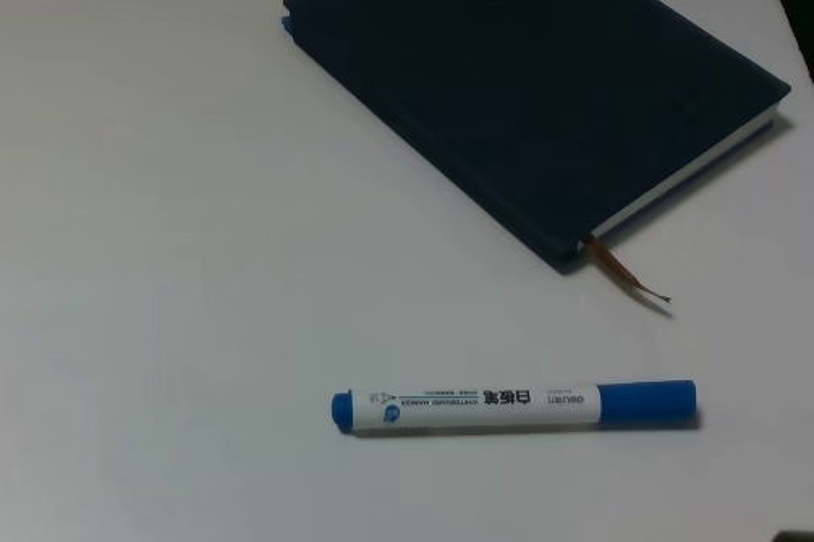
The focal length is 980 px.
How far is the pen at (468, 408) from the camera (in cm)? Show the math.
Real size ~ 14.2 cm
Endpoints: (332, 413), (694, 402)
Size in pixels = sqrt((694 - 332)**2 + (413 - 402)**2) = 362 px
Distance from the camera = focal length * real size / size in pixels = 980 * 14.2 / 362 = 38.4 cm
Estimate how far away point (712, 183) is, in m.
0.467
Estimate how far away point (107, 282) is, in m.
0.433
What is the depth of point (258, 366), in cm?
40.8
